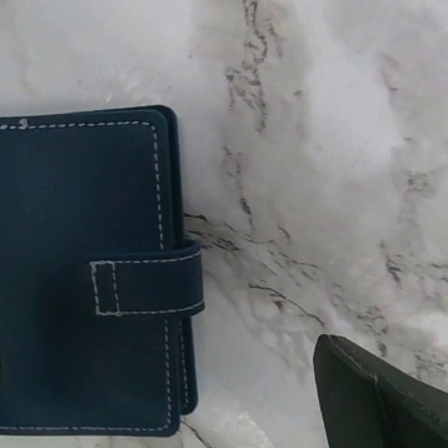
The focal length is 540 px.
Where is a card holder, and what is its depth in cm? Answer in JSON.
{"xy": [75, 257], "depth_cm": 16.7}
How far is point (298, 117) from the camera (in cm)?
17.4
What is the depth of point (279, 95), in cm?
17.2
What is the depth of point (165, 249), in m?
0.167
